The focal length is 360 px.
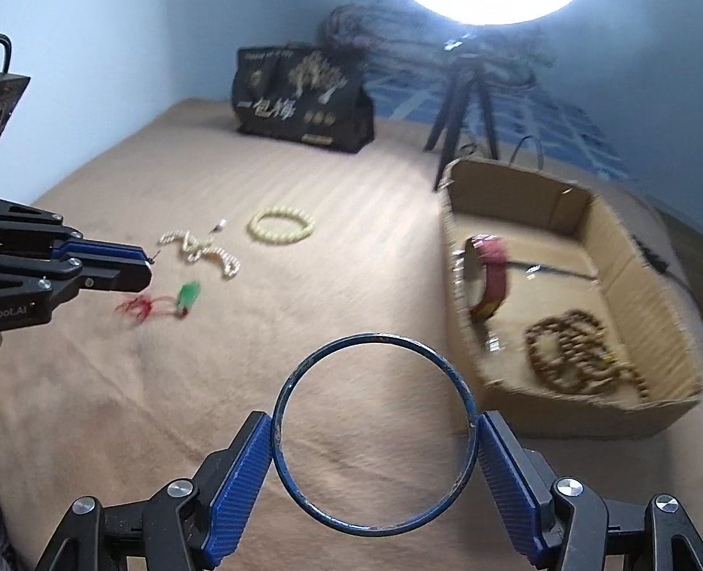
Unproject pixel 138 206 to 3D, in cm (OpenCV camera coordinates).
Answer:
(-25.7, -10.0, 37.3)

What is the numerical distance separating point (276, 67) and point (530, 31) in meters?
0.837

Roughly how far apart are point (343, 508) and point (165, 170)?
47.7 centimetres

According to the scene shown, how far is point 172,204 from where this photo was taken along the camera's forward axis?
0.372 meters

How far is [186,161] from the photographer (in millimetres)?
460

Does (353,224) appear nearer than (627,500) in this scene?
No

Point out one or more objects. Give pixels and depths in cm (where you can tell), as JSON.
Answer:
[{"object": "red cord", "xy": [140, 305]}, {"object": "brown beads", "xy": [575, 355], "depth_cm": 20.4}, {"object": "blue bangle", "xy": [375, 337]}, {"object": "red bracelet", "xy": [490, 279]}]

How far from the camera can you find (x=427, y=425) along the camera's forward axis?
19.6 centimetres

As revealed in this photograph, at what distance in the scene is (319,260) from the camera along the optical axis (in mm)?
301

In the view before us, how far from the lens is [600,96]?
44.60 inches

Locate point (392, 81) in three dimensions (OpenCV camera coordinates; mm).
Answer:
(109, -600, 928)

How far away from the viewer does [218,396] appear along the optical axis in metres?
0.206

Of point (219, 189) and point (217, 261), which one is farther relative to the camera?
point (219, 189)

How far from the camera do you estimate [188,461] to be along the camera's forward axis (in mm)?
174

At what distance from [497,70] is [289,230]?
3.326 feet

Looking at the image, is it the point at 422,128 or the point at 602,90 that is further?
the point at 602,90

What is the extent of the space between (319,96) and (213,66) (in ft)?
1.560

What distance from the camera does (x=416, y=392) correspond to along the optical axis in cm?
21.2
